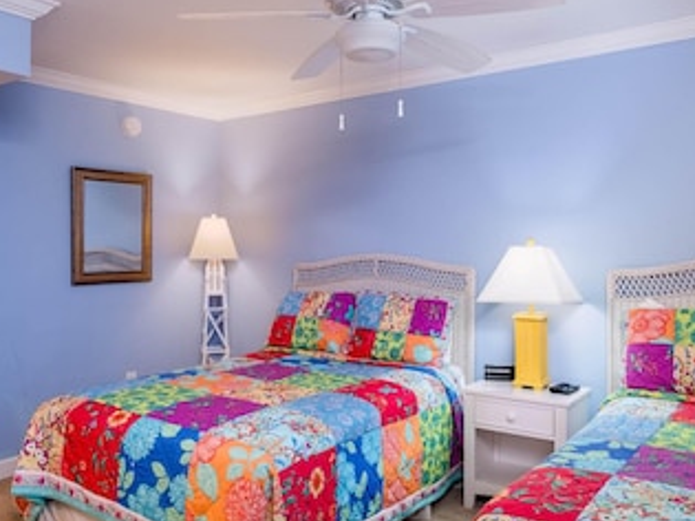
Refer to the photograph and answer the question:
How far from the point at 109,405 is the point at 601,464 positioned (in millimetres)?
1946

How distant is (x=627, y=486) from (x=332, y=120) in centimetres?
346

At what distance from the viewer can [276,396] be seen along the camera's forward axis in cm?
297

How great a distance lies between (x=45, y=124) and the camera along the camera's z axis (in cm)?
431

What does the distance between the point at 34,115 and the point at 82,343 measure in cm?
150

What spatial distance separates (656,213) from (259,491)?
2454 mm

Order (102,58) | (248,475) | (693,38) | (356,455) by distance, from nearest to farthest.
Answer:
(248,475) < (356,455) < (693,38) < (102,58)

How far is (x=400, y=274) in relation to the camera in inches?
171

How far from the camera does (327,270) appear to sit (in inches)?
185

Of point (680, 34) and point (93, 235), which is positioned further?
point (93, 235)

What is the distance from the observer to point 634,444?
7.21 ft

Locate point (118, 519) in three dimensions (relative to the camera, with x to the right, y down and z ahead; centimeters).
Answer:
(-90, 102, 260)

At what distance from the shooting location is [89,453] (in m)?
2.73

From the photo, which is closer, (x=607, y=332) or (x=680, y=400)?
(x=680, y=400)

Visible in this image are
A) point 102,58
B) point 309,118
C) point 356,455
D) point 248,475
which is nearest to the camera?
point 248,475

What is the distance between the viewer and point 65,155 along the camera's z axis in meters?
4.41

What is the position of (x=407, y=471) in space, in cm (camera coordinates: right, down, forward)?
(28, 98, 304)

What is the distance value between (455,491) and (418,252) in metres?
1.48

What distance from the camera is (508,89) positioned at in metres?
3.92

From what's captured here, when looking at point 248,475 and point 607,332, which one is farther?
point 607,332

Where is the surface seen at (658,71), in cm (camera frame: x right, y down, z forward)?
(159, -95, 345)

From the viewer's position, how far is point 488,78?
400 cm

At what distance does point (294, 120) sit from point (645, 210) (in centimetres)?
254
